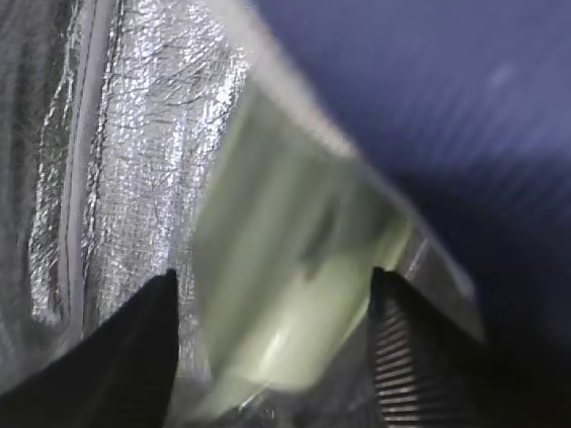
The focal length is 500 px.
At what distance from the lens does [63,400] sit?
6.9cm

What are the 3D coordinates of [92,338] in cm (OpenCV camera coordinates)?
(-3.4, 2.2, 8.7)

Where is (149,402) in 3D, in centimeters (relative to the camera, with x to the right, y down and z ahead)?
(-2.5, 3.5, 9.4)

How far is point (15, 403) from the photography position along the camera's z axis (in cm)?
6.9

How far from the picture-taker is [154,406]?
0.10 m

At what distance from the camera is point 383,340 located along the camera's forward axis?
0.350 ft

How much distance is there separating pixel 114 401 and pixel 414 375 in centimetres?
5.0

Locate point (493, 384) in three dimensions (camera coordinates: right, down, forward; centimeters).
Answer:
(3.0, 2.5, 7.4)

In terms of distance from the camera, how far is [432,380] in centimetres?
8.0

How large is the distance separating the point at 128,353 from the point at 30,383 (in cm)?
1.4

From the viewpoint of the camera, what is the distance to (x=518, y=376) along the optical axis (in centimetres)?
7.7

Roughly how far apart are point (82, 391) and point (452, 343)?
0.06 m

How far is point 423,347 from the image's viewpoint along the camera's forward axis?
0.09 m

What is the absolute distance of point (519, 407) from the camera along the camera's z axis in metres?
0.07

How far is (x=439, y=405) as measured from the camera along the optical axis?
77 millimetres
